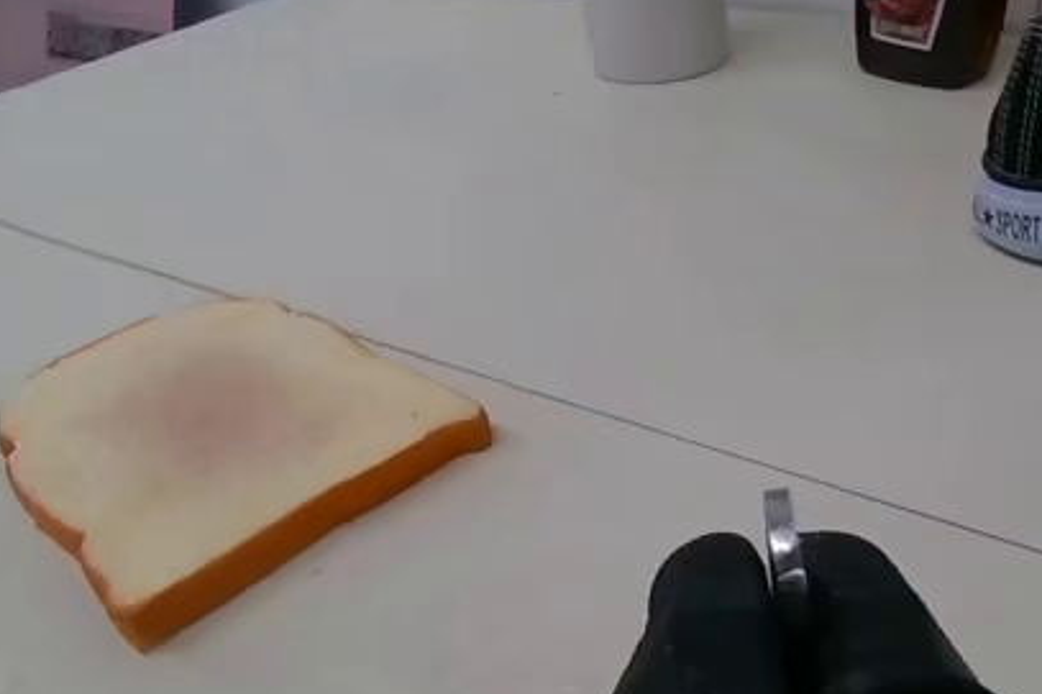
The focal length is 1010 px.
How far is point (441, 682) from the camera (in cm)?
24.0
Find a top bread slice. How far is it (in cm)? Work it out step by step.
Position in the image: (190, 449)
Edge pixels: (51, 536), (364, 347)
Size in pixels = sqrt((364 - 51)^2 + (536 - 347)^2) = 366 px
Physical size: about 11.0 cm
Depth = focal length * physical size / size in pixels = 1010 * 11.0 / 366 = 30.4 cm
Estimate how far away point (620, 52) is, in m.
0.555
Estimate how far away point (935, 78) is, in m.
0.513
